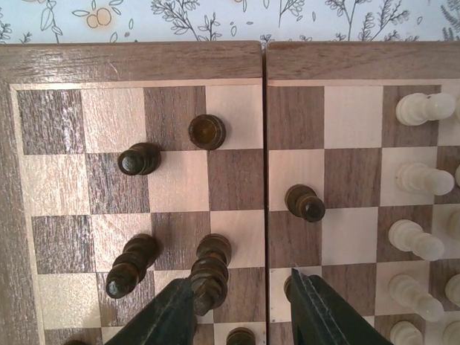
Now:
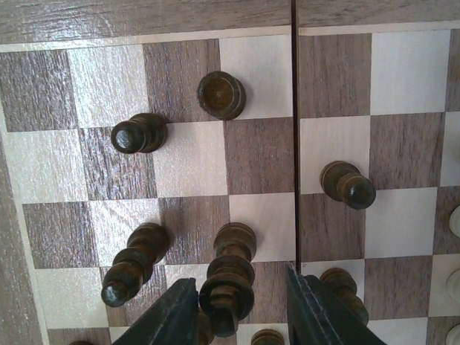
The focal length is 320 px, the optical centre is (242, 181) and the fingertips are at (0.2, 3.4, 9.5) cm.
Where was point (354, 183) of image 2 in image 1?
[308, 201]
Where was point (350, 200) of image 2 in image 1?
[305, 215]
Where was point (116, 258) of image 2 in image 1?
[116, 260]
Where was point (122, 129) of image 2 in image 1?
[127, 156]
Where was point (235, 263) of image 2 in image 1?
[216, 266]
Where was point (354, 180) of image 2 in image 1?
[309, 199]
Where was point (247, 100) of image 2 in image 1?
[227, 134]
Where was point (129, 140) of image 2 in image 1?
[132, 165]
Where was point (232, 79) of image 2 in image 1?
[215, 120]
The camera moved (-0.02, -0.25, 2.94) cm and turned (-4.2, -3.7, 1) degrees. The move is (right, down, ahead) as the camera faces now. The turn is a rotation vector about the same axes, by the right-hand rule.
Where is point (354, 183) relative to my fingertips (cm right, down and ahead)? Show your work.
Match in image 1: (308, 201)
Lens distortion: small
With the camera's turn undone = (308, 201) rotated by (4.2, 3.7, -1) degrees = (330, 176)
Shift in x = 330 - 354 = -24 px
Pixels from centre = 330 - 242 = 88 px
Depth = (focal length * move right - pixels from centre * move ahead) / shift = (320 * (-0.02) - 88 * 2.94) / (-24) = (-6.4 - 258.72) / (-24) = -265.12 / (-24) = 11.0 cm
Right of the camera = (x - centre x) * depth / focal length = (354 - 242) * 11.0 / 320 = 3.9 cm
Down from the camera = (y - centre y) * depth / focal length = (183 - 181) * 11.0 / 320 = 0.1 cm
Offset = (right, down, depth) - fingertips = (3.9, 0.1, 11.0) - (0.2, 3.4, 9.5) = (3.7, -3.3, 1.5) cm
Is that point where the fingertips would close? no
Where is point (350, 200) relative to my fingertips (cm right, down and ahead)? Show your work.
Match in image 1: (305, 215)
Lens distortion: small
With the camera's turn undone = (305, 215) rotated by (4.2, 3.7, -1) degrees = (327, 190)
Shift in x = 327 - 350 = -23 px
Pixels from centre = 327 - 242 = 85 px
Depth = (focal length * move right - pixels from centre * move ahead) / shift = (320 * (-0.02) - 85 * 2.94) / (-23) = (-6.4 - 249.9) / (-23) = -256.3 / (-23) = 11.1 cm
Right of the camera = (x - centre x) * depth / focal length = (350 - 242) * 11.1 / 320 = 3.7 cm
Down from the camera = (y - centre y) * depth / focal length = (200 - 181) * 11.1 / 320 = 0.7 cm
Offset = (right, down, depth) - fingertips = (3.7, 0.7, 11.1) - (0.2, 3.4, 9.5) = (3.5, -2.7, 1.6) cm
Is that point where the fingertips would close? no
